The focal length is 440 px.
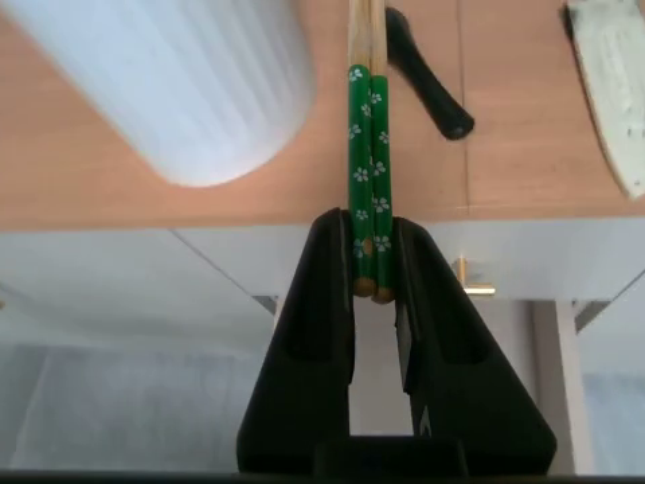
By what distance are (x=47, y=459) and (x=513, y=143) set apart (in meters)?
1.343

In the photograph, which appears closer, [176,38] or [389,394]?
[176,38]

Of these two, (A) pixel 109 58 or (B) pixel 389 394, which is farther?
(B) pixel 389 394

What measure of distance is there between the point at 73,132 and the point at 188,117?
0.796ft

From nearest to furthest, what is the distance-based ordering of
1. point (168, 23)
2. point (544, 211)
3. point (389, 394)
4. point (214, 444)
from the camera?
point (168, 23) → point (544, 211) → point (389, 394) → point (214, 444)

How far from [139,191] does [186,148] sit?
10.9cm

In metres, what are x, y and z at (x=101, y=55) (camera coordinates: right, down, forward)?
(-0.114, -0.096, 0.229)

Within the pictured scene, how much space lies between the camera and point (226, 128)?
0.283 m

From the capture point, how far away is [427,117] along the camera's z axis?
34.9 centimetres

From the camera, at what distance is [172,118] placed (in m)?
0.269

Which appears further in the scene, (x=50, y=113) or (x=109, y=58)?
(x=50, y=113)

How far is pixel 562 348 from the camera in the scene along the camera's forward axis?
1.647 ft

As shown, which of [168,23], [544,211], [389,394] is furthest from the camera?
[389,394]

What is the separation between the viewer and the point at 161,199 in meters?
0.371

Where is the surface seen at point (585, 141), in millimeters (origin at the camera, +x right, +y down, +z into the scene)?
(190, -72, 310)

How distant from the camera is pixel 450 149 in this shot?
0.331 m

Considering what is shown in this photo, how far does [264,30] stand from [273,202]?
125 mm

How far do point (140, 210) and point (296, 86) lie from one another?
0.170m

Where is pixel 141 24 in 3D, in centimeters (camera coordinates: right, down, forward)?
(-8.7, -10.5, 21.3)

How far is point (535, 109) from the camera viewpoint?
332 millimetres

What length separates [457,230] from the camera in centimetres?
35.1

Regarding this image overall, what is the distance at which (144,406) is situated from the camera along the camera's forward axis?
115.1 cm

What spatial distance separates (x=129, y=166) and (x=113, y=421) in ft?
3.265
